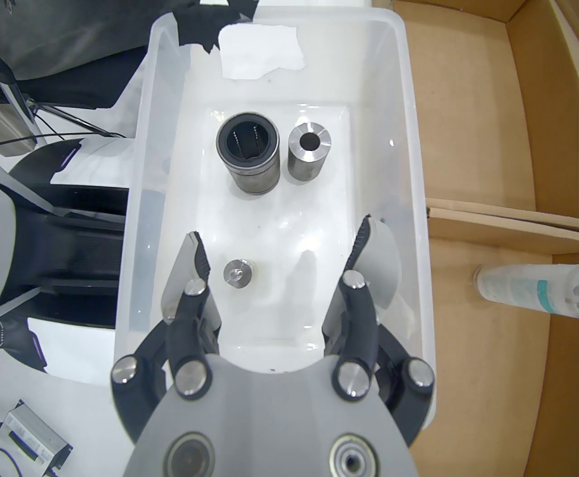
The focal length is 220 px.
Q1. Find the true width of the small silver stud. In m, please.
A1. 0.027 metres

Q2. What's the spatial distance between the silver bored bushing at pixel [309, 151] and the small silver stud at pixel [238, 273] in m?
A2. 0.125 metres

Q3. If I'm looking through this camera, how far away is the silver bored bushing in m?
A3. 0.192 metres

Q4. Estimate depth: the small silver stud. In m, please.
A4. 0.191 metres

